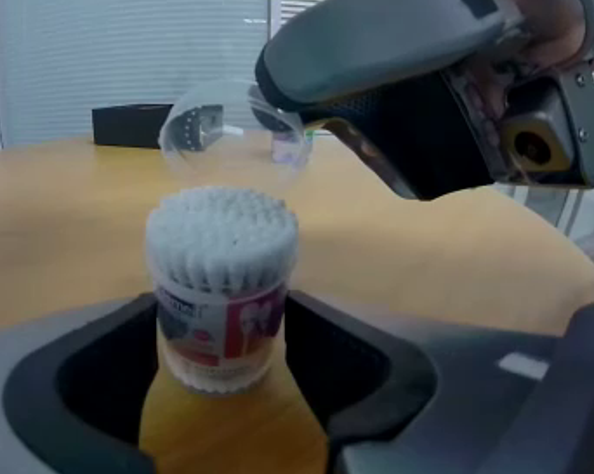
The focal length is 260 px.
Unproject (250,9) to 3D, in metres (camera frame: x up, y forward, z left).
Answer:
(0.729, 0.636, 0.107)

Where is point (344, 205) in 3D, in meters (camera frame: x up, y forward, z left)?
(0.035, 0.314, -0.056)

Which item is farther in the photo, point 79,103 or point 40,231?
point 79,103

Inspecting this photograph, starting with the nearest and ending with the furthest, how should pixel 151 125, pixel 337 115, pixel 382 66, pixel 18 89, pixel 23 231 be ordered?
pixel 382 66, pixel 337 115, pixel 23 231, pixel 151 125, pixel 18 89

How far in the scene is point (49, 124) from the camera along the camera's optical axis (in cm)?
61.2

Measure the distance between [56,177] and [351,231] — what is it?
1.297ft

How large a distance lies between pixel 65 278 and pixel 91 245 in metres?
0.043

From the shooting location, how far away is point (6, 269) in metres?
0.122

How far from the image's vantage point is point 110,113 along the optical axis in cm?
40.1

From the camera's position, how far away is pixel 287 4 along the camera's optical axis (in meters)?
0.660

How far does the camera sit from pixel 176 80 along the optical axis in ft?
2.262

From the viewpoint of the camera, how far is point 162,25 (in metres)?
0.576

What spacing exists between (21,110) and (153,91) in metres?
0.566

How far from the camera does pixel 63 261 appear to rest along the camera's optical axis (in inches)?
5.94

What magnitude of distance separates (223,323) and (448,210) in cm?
33.3

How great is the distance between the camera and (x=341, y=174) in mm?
421

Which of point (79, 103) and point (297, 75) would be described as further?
point (79, 103)

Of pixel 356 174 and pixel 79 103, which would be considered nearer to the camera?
pixel 356 174

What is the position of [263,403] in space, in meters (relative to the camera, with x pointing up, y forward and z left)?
(-0.076, 0.115, 0.011)

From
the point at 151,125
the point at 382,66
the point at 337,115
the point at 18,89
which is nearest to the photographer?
the point at 382,66

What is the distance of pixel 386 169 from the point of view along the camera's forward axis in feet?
0.420

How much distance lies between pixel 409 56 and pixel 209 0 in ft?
3.009
